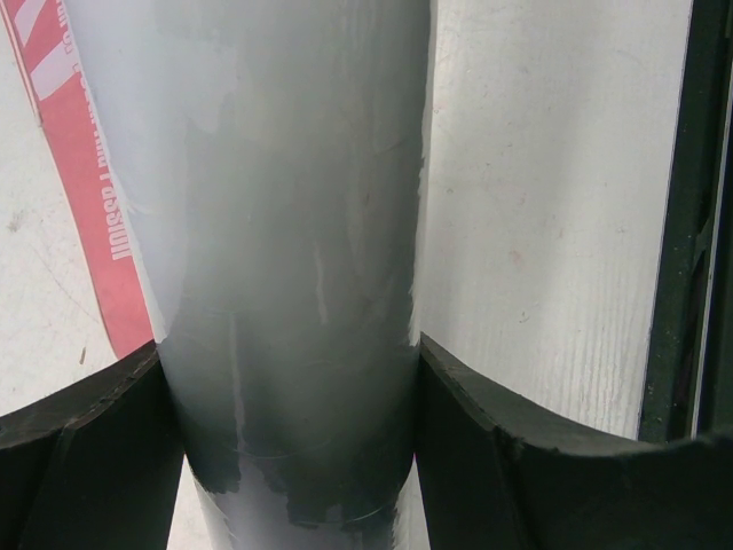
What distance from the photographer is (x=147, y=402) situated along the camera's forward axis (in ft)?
0.329

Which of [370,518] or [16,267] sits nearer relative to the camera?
[370,518]

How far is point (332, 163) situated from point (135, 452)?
0.225ft

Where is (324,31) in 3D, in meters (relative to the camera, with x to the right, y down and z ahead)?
(-0.006, -0.033, 0.067)

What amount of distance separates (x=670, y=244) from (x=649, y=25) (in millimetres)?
118

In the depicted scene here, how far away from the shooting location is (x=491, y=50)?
0.297 metres

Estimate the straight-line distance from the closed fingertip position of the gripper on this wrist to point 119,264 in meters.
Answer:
0.232

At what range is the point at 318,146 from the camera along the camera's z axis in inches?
2.89

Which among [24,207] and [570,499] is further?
[24,207]

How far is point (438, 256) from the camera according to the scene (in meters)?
0.290

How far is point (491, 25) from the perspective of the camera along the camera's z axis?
0.981 feet

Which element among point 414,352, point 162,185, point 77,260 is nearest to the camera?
point 162,185

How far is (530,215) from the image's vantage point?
11.08 inches

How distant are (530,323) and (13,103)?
1.431 feet

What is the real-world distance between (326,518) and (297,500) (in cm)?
1.0

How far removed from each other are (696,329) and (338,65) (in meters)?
0.256

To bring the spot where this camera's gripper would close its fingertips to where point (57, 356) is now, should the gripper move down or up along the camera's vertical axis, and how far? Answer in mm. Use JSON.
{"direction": "down", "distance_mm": 42}

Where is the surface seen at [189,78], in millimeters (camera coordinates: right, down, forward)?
(-25, -27, 67)

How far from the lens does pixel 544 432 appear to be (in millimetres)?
75

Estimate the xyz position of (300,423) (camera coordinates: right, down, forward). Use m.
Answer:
(-0.013, 0.030, 0.098)

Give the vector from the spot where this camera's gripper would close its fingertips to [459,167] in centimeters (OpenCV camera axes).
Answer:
(7.3, -8.1, 14.6)

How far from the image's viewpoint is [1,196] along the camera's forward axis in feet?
1.242

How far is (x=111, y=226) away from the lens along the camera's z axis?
1.091 ft

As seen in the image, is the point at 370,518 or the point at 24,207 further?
the point at 24,207

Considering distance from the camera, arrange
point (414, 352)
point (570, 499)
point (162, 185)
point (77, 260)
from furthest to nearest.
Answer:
point (77, 260) > point (414, 352) > point (162, 185) > point (570, 499)

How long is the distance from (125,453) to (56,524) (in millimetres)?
24

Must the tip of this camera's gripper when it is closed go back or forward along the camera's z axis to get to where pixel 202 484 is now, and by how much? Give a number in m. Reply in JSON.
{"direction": "back", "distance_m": 0.029}
